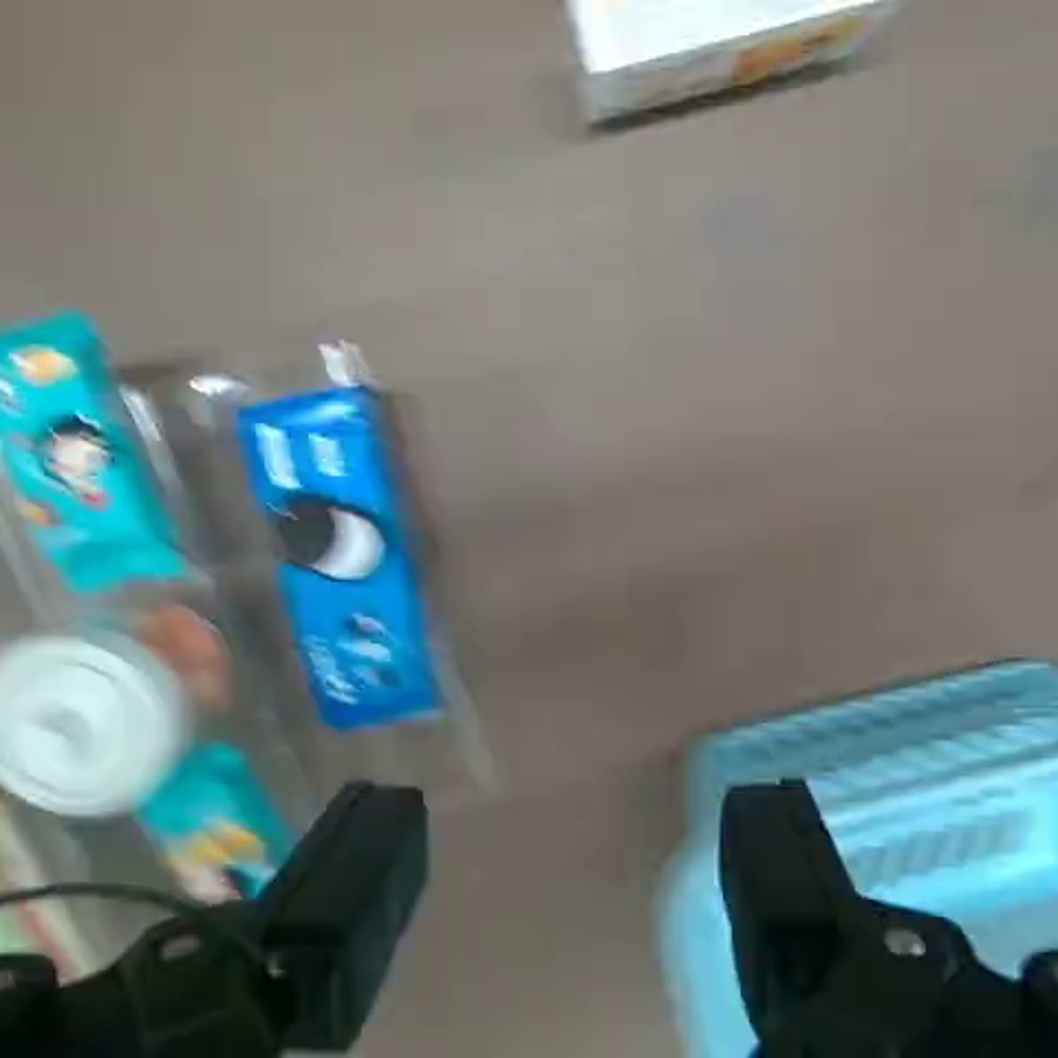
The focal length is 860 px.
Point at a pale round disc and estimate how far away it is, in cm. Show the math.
Position in the image: (71, 721)
Edge pixels: (8, 789), (140, 645)
Size in the image = √((140 - 8)² + (789 - 645)²) = 195 px
Actual size ≈ 8.2 cm
Depth = focal length × actual size / size in the image = 860 × 8.2 / 195 = 36.2 cm
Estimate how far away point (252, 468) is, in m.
0.43
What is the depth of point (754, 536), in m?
0.54
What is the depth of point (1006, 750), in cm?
40.9
